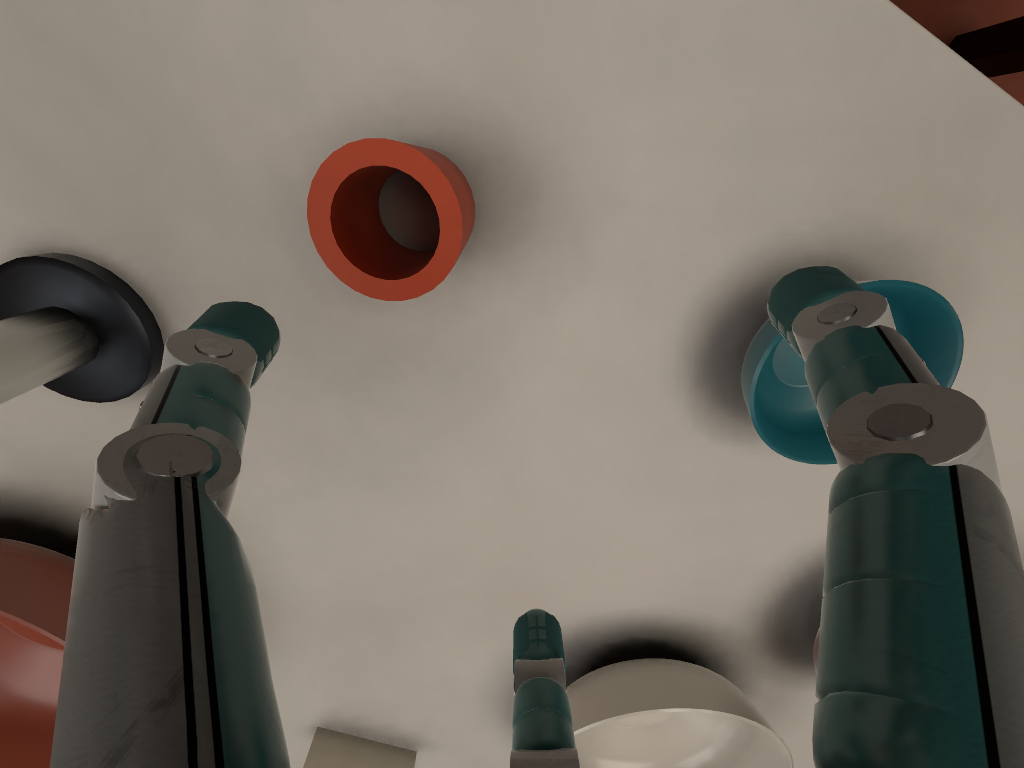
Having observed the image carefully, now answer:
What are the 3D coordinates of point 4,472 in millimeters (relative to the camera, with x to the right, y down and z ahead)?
(-400, 70, 352)

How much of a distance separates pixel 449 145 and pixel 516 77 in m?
0.050

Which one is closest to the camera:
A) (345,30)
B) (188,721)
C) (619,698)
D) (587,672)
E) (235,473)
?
(188,721)

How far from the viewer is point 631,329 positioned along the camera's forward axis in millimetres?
302

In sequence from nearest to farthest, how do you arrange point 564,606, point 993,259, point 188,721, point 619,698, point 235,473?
point 188,721
point 235,473
point 993,259
point 619,698
point 564,606

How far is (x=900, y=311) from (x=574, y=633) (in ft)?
1.237

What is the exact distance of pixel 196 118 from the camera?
24.8 cm

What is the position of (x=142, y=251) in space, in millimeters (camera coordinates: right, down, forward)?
(-230, -83, 279)

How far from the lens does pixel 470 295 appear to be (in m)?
0.292

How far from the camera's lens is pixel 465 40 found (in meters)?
0.233

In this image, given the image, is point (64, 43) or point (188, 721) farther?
point (64, 43)

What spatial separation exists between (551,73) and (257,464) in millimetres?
336

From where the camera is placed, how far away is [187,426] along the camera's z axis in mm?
73

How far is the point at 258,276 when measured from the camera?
0.937 ft

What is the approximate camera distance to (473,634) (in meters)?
0.439

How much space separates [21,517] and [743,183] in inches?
23.65

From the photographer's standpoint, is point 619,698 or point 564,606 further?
point 564,606

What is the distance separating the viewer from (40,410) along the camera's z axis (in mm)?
328

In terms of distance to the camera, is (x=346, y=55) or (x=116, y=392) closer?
(x=346, y=55)

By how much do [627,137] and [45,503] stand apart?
0.518m

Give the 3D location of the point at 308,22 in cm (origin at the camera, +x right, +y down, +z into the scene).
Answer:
(-10.4, -18.5, 22.9)

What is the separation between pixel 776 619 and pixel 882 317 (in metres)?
0.462

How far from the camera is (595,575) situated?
15.91 inches
